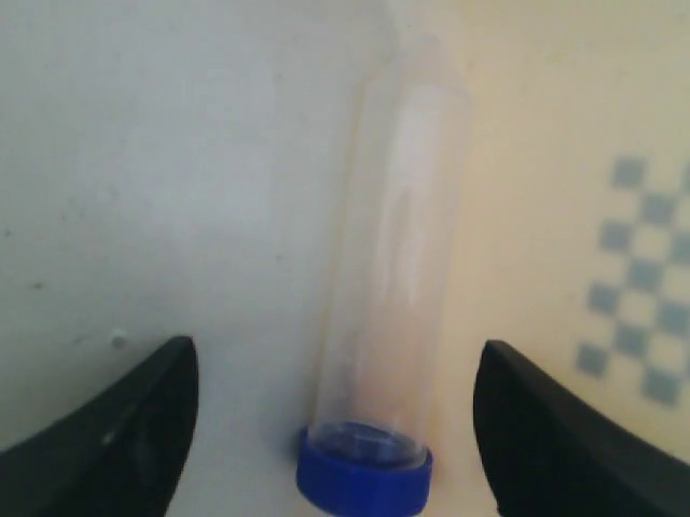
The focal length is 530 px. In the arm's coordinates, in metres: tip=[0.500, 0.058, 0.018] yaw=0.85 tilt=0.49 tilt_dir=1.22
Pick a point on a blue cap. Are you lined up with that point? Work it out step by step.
Blue cap: at (366, 480)
Going straight down, the gripper lands at: (311, 351)
Offset right in the image: about 0.000 m
Offset up in the image: about -0.018 m
Image right, in the arm's axes = (cos(yaw), sin(yaw)) = (cos(0.85), sin(0.85)) = (0.660, 0.751)
Image up, in the arm's axes = (-sin(yaw), cos(yaw)) = (-0.751, 0.660)
Move = offset right * image right + offset up * image up = 0.000 * (0.660, 0.751) + (-0.018) * (-0.751, 0.660) = (0.014, -0.012) m
Target = tip + move = (0.500, 0.058) + (0.014, -0.012) = (0.514, 0.046) m
Distance to move = sqrt(0.014^2 + (-0.012)^2) = 0.018 m
Lined up (within 0.02 m)? 0.018 < 0.02, so yes
